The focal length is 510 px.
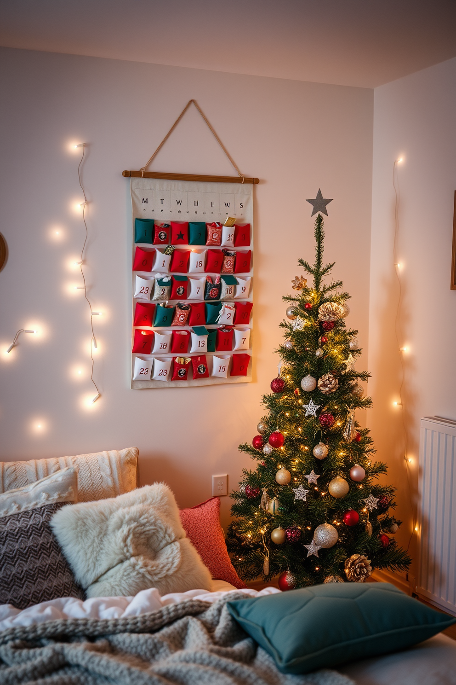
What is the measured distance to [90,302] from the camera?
223 centimetres

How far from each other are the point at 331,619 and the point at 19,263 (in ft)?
5.72

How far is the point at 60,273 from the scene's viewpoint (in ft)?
7.11

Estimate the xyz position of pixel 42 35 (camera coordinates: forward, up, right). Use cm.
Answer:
(196, 118, -72)

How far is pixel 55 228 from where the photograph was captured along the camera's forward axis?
2150 mm

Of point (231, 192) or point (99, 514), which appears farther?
point (231, 192)

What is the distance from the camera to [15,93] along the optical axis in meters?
2.06

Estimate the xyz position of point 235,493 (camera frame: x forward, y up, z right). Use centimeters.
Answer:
(230, -68, 3)

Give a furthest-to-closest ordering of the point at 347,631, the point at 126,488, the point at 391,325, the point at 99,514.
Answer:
1. the point at 391,325
2. the point at 126,488
3. the point at 99,514
4. the point at 347,631

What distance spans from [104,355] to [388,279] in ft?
4.78

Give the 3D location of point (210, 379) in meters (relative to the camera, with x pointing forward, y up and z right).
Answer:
(2.43, -0.18, -0.08)

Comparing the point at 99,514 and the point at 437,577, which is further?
the point at 437,577

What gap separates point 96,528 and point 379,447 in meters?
1.61

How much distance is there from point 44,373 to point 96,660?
1303 mm

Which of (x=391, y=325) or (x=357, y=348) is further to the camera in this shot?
(x=391, y=325)

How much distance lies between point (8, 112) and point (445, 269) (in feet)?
6.45

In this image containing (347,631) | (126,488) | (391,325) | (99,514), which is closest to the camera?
(347,631)

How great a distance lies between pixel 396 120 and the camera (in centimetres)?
249

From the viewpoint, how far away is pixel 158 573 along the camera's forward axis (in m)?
1.62

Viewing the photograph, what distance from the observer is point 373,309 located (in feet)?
8.82

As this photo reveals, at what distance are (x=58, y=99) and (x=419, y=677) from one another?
2.30 meters

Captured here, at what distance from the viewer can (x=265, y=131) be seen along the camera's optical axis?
2.44 meters

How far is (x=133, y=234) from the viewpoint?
7.34 feet
